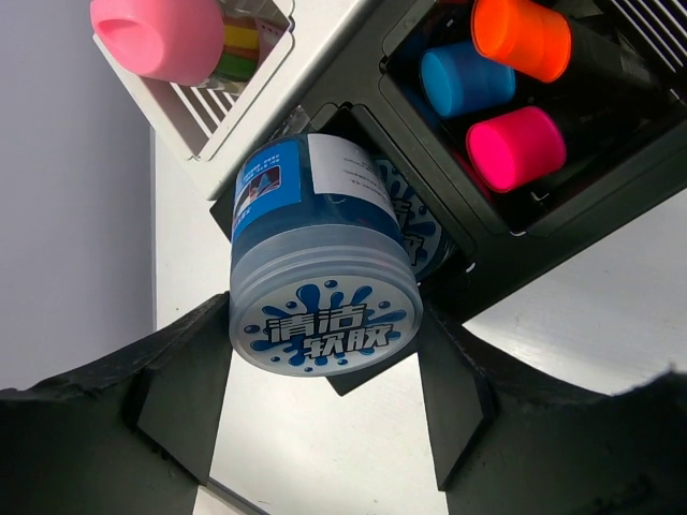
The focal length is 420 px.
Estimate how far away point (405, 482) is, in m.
0.342
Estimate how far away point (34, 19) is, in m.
0.321
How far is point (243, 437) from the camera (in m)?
0.425
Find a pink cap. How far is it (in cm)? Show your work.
Pixel: (516, 147)
Opposite edges: (502, 115), (531, 181)
Size in the image = √((531 − 502)² + (181 − 115)²) = 72 px
True size ≈ 2.5 cm
Distance from the camera = focal length × true size ÷ size in the image = 420 × 2.5 ÷ 72 = 14.6 cm
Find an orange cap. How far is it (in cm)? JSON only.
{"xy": [521, 34], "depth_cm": 13.8}
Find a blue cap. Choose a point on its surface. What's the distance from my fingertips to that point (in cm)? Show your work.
Where the fingertips would meet: at (326, 308), depth ≈ 14.9 cm
Blue cap: at (464, 83), depth ≈ 15.2 cm
Forward = object depth − fingertip depth = 15.2 − 14.9 = 0.3 cm
Right of the fingertips ≈ 5.0 cm
Down from the fingertips ≈ -8.1 cm
Straight-line distance = √(forward² + right² + down²) = √(0.3² + 5.0² + (-8.1)²) = 9.5 cm
